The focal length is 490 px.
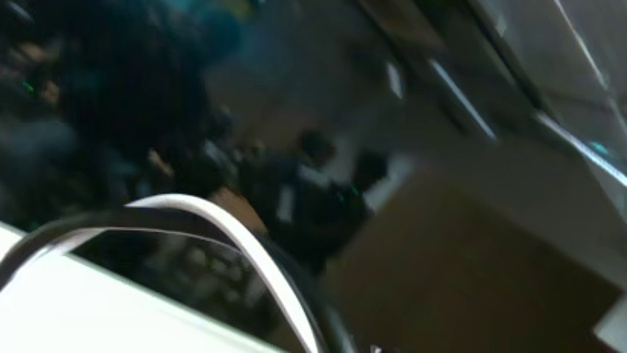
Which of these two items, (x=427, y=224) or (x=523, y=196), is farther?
(x=523, y=196)

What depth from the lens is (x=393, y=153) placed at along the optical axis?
0.59 meters

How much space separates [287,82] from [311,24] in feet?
0.21

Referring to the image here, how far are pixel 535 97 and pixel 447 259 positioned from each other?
0.25 meters

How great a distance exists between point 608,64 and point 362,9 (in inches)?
67.37

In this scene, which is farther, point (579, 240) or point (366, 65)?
point (579, 240)

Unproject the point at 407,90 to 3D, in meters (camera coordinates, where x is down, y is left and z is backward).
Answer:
(-0.102, -0.112, -0.582)

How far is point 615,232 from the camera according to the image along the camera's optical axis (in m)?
0.77

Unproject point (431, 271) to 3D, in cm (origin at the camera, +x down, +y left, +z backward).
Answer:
(13.0, -16.2, -65.7)

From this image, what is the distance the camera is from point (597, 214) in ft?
2.46

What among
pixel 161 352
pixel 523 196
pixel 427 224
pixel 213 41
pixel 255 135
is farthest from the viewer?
pixel 523 196

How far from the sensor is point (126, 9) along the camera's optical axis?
0.47 meters

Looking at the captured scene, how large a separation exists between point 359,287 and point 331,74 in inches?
10.48

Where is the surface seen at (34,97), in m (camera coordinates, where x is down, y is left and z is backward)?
(-0.069, 0.246, -0.460)

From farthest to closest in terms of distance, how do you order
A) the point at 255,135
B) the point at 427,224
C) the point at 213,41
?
the point at 427,224
the point at 255,135
the point at 213,41

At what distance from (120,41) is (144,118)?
0.237ft

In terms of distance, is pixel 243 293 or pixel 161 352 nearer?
pixel 161 352

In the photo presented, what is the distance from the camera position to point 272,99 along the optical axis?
529 mm

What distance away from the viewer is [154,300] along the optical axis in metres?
0.48

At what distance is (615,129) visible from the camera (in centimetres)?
208.4

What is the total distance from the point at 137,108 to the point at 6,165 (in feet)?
0.40

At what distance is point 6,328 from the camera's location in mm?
401

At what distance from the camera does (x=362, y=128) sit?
573 millimetres
